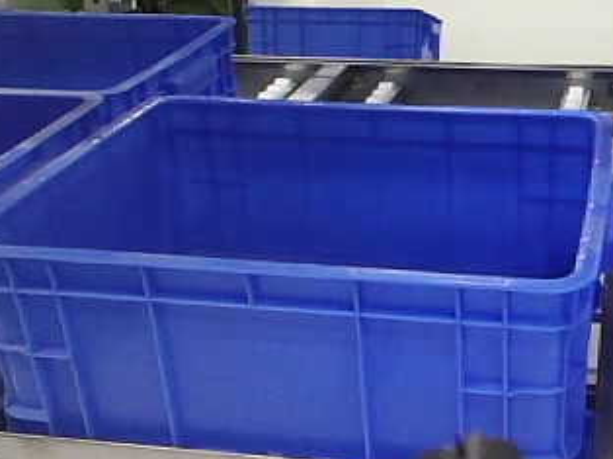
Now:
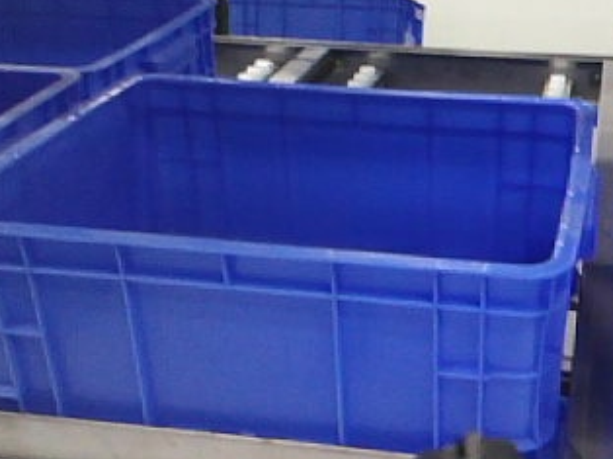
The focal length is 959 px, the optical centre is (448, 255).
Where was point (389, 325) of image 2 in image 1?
[413, 342]
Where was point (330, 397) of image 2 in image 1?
[356, 416]
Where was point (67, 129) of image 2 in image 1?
[91, 152]
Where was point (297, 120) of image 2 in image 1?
[317, 137]
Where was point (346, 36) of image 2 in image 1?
[363, 52]
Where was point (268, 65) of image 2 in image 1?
[287, 83]
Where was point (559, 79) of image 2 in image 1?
[577, 90]
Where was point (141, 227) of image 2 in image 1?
[165, 248]
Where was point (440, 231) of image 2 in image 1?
[461, 246]
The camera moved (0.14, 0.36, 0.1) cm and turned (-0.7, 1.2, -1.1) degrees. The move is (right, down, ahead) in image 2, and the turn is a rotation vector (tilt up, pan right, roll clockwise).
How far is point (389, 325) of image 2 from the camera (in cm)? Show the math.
Same point in image 1: (413, 342)
Lens distortion: small
Corrected for the turn = (413, 342) rotated by (0.7, -1.2, 1.1) degrees = (391, 329)
Shift in y = 329 - 325 = 4 px, too small to triangulate
Depth ~ 59.1 cm
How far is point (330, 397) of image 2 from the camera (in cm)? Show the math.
Same point in image 1: (356, 416)
Lens distortion: small
Corrected for the turn = (356, 416) rotated by (0.7, -1.2, 1.1) degrees = (333, 402)
Shift in y = 402 - 397 = 5 px, too small to triangulate
Depth ~ 62.7 cm
